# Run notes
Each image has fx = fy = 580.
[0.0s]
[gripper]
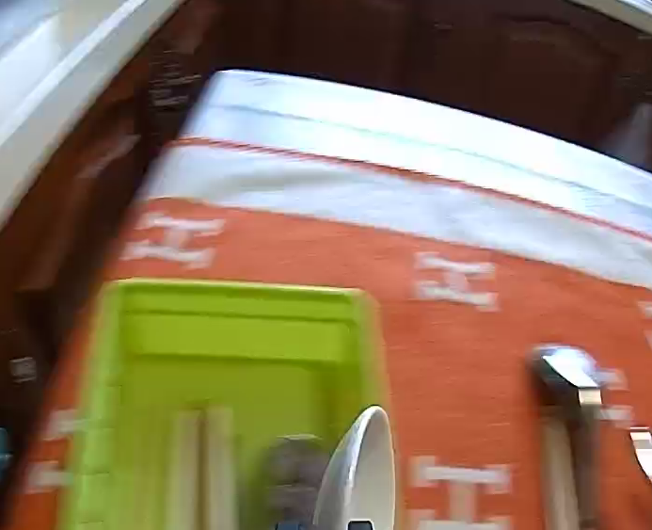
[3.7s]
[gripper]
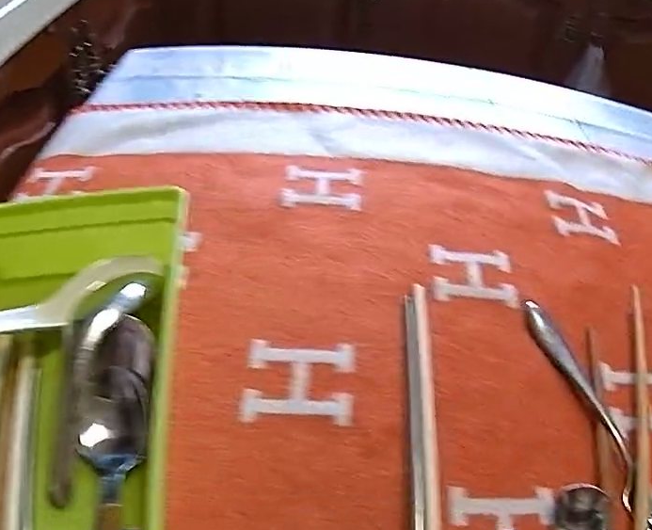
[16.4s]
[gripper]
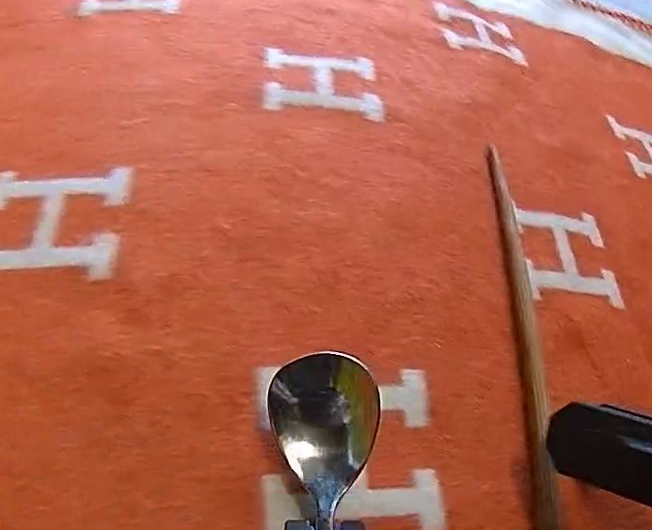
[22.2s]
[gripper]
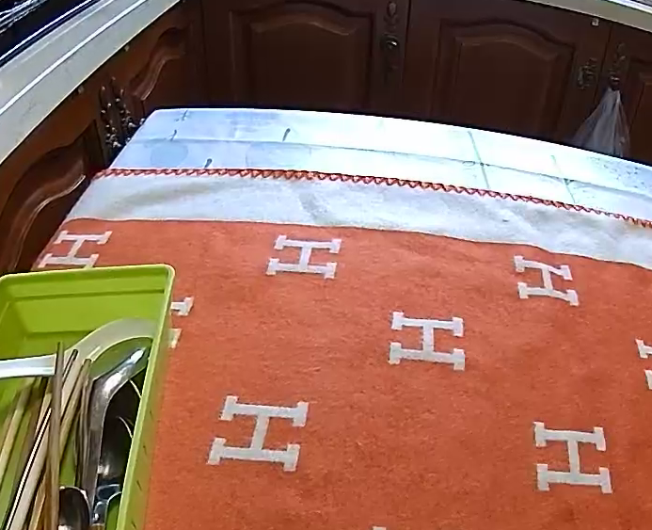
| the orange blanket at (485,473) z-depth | 28.0 cm |
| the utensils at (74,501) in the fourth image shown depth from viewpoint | 23.9 cm |
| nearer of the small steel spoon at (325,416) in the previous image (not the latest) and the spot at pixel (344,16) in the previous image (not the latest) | the small steel spoon at (325,416) in the previous image (not the latest) |
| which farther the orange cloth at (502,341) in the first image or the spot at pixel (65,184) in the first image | the spot at pixel (65,184) in the first image |
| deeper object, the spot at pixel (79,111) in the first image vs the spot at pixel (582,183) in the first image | the spot at pixel (582,183) in the first image |
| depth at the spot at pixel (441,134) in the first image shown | 50.5 cm |
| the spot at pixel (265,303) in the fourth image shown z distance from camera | 37.1 cm |
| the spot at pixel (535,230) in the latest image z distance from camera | 45.1 cm |
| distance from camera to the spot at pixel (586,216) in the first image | 45.3 cm |
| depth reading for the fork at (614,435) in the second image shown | 23.6 cm |
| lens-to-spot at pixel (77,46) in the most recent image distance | 52.3 cm |
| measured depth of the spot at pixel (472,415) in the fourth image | 30.8 cm |
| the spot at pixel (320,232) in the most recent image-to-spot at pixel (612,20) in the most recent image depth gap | 45.8 cm |
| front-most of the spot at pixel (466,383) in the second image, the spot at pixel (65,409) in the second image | the spot at pixel (65,409) in the second image |
